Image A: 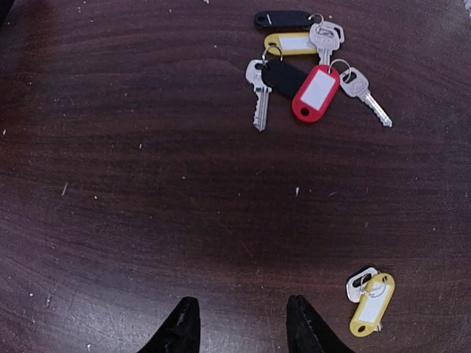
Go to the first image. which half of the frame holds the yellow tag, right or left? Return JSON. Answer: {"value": "right"}
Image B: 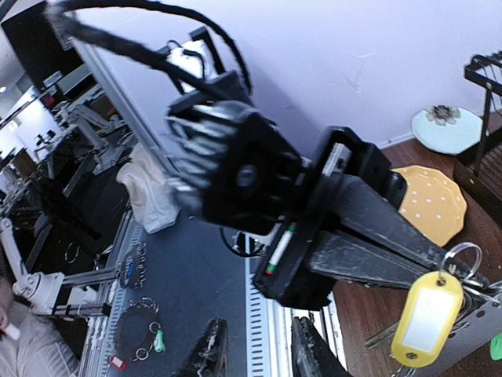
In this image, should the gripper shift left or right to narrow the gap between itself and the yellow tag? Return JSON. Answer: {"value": "right"}
